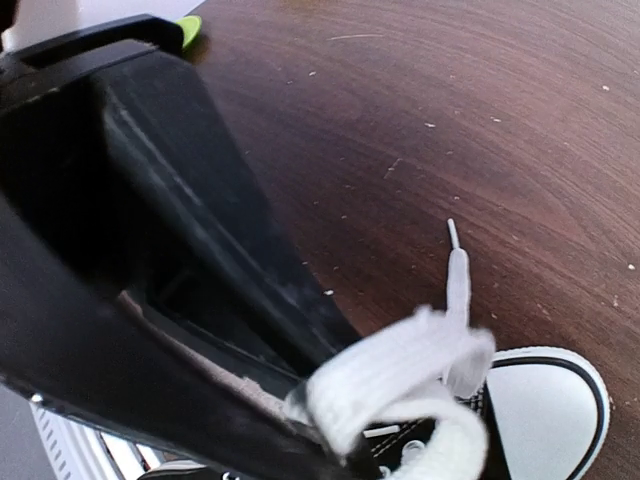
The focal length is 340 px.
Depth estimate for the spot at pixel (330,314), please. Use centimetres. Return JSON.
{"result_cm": 6.4}
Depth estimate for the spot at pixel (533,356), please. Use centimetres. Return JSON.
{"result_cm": 11.6}
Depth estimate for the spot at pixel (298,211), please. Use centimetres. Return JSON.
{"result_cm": 21.8}
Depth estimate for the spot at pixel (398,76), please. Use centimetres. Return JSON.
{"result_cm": 24.4}
